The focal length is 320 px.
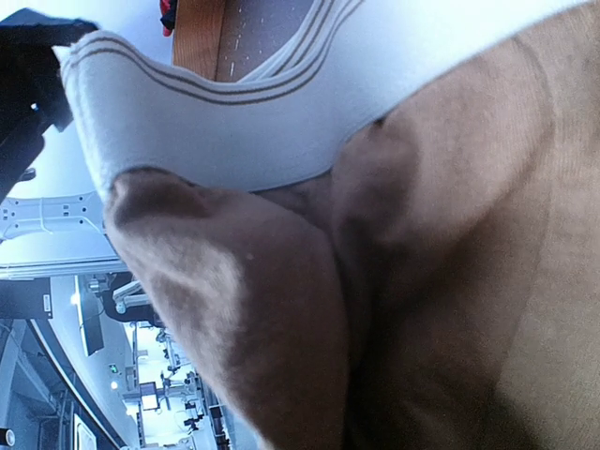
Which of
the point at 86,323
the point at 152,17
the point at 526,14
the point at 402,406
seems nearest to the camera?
the point at 526,14

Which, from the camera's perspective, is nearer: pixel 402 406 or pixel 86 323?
pixel 402 406

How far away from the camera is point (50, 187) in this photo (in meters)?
0.560

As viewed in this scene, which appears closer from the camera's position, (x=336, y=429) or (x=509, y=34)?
(x=509, y=34)

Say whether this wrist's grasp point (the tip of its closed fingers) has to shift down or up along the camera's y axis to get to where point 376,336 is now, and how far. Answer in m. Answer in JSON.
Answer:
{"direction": "up", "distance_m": 0.028}

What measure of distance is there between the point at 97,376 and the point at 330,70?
163.96 inches

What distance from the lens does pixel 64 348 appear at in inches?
108.04

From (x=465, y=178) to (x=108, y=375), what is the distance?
13.618 ft

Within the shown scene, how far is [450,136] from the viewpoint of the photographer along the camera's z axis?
5.1 centimetres

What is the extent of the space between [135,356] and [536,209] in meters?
4.054

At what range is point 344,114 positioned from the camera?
78 mm

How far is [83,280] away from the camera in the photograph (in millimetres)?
816

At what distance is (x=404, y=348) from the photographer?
0.063 m

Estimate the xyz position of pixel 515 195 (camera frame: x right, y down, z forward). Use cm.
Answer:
(3.3, -0.4, 4.3)

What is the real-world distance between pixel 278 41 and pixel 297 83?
0.238 ft

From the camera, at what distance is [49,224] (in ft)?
1.170

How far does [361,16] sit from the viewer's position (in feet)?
0.224

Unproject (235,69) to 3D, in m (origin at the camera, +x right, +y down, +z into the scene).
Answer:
(-0.053, -0.119, 0.226)

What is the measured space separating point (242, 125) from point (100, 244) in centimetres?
74.3

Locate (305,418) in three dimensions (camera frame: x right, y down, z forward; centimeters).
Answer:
(0.0, 3.9, 5.5)

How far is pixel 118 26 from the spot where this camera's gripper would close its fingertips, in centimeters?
69.1

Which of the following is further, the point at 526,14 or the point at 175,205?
the point at 175,205

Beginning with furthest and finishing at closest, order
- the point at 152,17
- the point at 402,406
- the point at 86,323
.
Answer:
the point at 86,323
the point at 152,17
the point at 402,406

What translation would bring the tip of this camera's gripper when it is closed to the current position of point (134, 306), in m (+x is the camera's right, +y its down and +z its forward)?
(-0.761, 0.320, 1.165)

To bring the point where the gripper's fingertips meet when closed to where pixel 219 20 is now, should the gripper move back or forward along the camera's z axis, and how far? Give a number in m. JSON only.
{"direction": "forward", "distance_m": 0.184}

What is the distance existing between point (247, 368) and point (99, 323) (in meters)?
1.129

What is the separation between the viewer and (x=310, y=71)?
0.282 feet
